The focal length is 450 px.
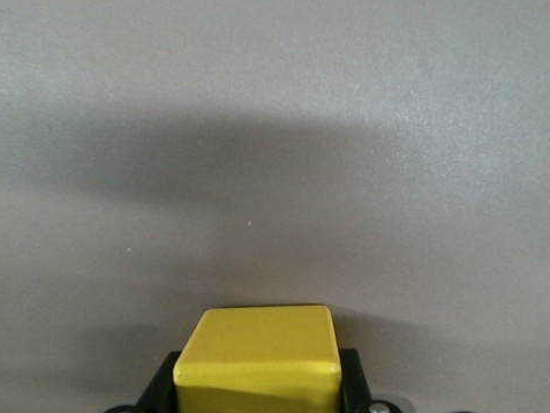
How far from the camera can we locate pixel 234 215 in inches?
6.83

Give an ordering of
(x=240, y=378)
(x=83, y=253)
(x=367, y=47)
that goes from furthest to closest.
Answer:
(x=83, y=253) → (x=367, y=47) → (x=240, y=378)

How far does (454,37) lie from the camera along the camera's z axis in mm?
158

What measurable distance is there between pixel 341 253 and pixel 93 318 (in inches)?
4.12

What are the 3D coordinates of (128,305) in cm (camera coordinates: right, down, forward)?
(-5.9, 4.0, 18.2)

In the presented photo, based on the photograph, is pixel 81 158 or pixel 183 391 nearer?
pixel 183 391

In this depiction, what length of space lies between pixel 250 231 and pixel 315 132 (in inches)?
1.78

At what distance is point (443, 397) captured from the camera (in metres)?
0.175

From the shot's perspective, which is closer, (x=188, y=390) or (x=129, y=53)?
(x=188, y=390)

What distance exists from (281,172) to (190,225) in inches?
1.62

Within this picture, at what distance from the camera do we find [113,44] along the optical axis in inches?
6.67

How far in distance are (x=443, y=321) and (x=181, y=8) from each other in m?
0.155

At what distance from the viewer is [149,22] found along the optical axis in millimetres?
167

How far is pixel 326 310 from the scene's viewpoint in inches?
6.63

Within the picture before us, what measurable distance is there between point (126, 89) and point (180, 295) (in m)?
0.083

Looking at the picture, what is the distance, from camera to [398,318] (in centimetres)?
17.3

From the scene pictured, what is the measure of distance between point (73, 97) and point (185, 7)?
0.180ft

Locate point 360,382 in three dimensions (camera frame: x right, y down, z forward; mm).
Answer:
(26, 54, 134)

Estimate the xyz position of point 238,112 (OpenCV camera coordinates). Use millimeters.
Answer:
(-14, -35, 168)

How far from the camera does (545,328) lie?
0.168 metres

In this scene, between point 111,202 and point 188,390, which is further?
point 111,202

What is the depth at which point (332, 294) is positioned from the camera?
174 mm

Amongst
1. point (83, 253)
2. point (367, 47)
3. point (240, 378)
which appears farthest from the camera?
point (83, 253)
